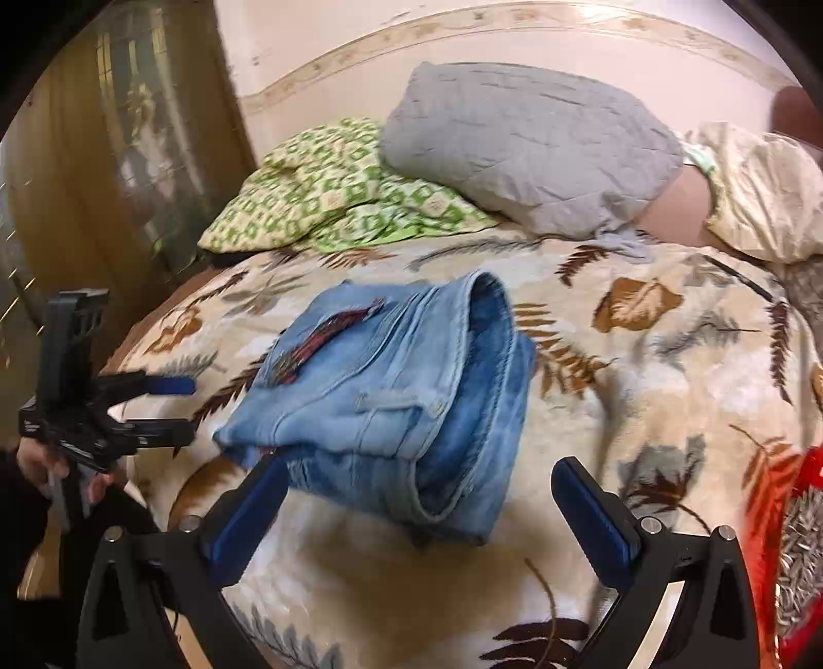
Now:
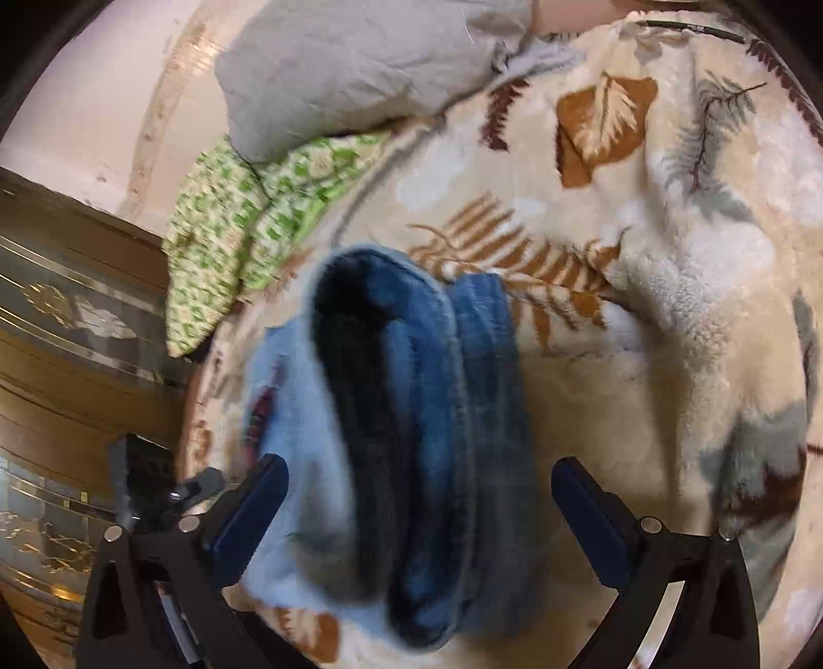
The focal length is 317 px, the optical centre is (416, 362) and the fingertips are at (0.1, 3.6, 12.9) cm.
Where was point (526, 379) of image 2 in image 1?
[529, 401]
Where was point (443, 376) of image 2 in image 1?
[495, 369]
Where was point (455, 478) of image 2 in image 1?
[480, 421]
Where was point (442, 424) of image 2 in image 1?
[479, 394]
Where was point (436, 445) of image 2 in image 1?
[469, 404]
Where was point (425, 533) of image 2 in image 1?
[441, 451]
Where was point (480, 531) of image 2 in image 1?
[485, 457]
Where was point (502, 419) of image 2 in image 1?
[516, 407]
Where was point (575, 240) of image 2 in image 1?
[586, 352]
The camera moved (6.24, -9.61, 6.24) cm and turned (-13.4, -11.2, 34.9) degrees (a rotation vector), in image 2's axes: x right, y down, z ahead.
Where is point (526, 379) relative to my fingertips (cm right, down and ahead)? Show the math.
Same point in image 1: (529, 401)
Lens distortion: small
Without the rotation = (529, 401) rotated by (13.4, 11.2, -34.9) degrees = (584, 230)
Shift in y = 230 - 379 = -149 px
Pixels from centre = 230 - 362 = -132 px
Depth = (focal length * move down - pixels from centre * move ahead) / shift = (317 * (-9.61) - (-132) * 6.24) / (-149) = (-3046.37 - (-823.68)) / (-149) = -2222.69 / (-149) = 14.9 cm
Right of the camera ≈ 5.4 cm
Down from the camera ≈ 0.8 cm
Offset = (right, down, depth) - fingertips = (5.4, 0.8, 14.9) - (0.1, 3.6, 12.9) = (5.3, -2.8, 2.0) cm
Would the fingertips close on that exact spot? no
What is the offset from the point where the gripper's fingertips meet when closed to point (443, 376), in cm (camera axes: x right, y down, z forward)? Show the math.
Same point in image 1: (495, 369)
Lens distortion: small
Without the rotation = (495, 369) rotated by (13.4, 11.2, -34.9) degrees = (531, 224)
Shift in y = 224 - 376 = -152 px
Pixels from centre = 224 - 362 = -138 px
Depth = (focal length * move down - pixels from centre * move ahead) / shift = (317 * (-9.61) - (-138) * 6.24) / (-152) = (-3046.37 - (-861.12)) / (-152) = -2185.25 / (-152) = 14.4 cm
Right of the camera = (x - centre x) * depth / focal length = (443 - 416) * 14.4 / 317 = 1.2 cm
Down from the camera = (y - centre y) * depth / focal length = (376 - 362) * 14.4 / 317 = 0.6 cm
Offset = (right, down, depth) - fingertips = (1.2, 0.6, 14.4) - (0.1, 3.6, 12.9) = (1.1, -3.0, 1.5) cm
Would the fingertips close on that exact spot? no
